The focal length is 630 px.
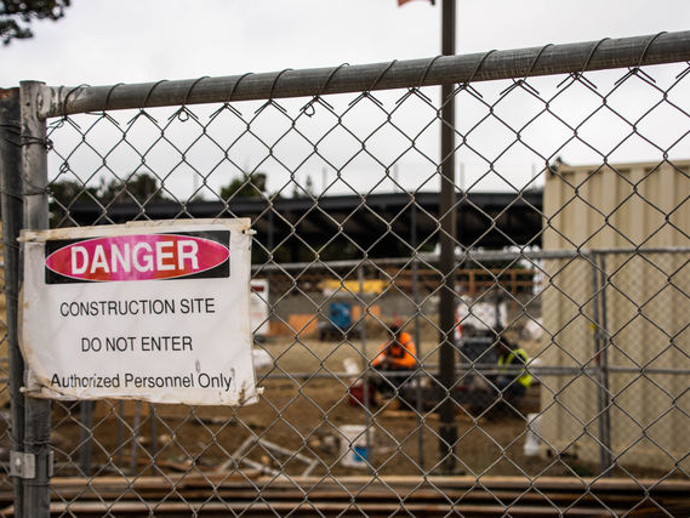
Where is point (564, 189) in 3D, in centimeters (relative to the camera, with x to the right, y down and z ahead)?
(262, -83, 747)

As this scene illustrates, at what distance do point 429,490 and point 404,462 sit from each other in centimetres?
442

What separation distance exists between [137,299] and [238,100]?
67 cm

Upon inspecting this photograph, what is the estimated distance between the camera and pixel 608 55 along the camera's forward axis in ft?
5.10

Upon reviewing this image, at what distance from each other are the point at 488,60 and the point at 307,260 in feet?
98.0

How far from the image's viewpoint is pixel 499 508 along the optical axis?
3215 millimetres

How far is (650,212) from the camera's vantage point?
7374 millimetres

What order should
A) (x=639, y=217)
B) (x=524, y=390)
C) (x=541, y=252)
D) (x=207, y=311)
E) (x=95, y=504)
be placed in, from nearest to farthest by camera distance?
1. (x=207, y=311)
2. (x=95, y=504)
3. (x=541, y=252)
4. (x=639, y=217)
5. (x=524, y=390)

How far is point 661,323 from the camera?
23.4 feet

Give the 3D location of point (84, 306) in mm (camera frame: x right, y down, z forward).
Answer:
(-804, 146, 1960)

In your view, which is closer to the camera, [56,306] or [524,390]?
[56,306]

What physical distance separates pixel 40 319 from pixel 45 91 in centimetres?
73

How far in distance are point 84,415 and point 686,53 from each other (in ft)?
19.0

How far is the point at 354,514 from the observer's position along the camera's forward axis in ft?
11.0

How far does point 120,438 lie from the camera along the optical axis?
565cm

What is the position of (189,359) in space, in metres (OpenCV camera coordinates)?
(-0.46, 0.30, 1.86)

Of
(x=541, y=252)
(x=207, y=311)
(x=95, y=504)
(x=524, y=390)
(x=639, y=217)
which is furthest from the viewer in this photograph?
(x=524, y=390)

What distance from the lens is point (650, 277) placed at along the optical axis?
7.35 metres

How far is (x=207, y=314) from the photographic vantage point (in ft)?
6.08

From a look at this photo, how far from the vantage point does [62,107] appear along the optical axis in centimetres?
204

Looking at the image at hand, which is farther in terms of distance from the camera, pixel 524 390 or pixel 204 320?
pixel 524 390

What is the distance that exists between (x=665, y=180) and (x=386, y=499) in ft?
17.6

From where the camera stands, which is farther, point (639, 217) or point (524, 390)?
point (524, 390)
